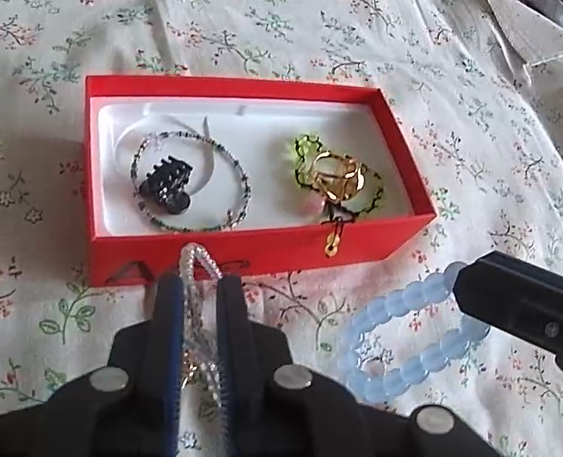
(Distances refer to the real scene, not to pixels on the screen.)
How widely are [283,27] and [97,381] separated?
0.375 metres

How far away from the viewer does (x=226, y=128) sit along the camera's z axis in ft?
0.811

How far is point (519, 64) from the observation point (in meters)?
0.511

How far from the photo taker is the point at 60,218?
226mm

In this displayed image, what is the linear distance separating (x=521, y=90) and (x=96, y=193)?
51.8 centimetres

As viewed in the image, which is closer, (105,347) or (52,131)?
(105,347)

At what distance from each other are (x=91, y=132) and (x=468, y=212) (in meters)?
0.279

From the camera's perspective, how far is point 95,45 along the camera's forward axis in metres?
0.283

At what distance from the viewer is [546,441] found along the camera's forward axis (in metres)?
0.270

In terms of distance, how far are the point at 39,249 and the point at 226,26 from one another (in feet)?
0.779

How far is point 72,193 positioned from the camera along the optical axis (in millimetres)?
235

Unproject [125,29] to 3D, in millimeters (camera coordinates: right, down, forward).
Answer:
(-111, -145, 305)

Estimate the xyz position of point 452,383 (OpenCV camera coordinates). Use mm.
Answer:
(109, 97, 267)

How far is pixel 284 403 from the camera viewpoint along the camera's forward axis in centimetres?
7.8

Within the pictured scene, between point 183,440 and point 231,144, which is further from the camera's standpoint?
point 231,144

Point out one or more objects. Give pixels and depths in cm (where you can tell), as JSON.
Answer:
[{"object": "red box", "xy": [256, 244], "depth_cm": 20.9}, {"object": "black clip", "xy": [168, 184], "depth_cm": 20.3}, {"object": "clear bead bracelet", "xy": [196, 262]}]

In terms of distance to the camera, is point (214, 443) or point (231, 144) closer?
point (214, 443)

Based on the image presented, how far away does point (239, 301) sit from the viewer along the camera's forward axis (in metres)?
0.107
